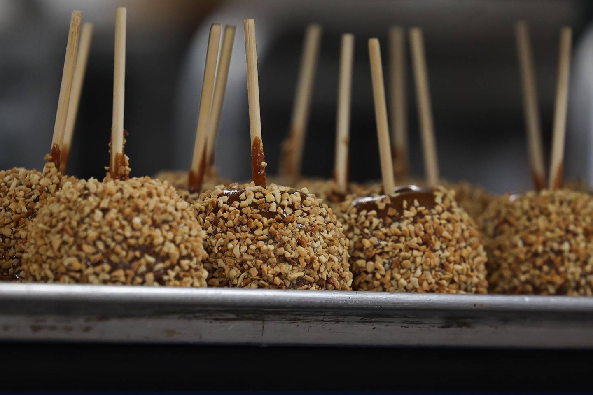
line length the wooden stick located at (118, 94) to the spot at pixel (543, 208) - 0.25 meters
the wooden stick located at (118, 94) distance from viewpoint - 0.43 meters
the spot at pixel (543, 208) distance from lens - 0.50 meters
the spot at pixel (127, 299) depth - 0.37 meters
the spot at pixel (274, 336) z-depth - 0.40 meters
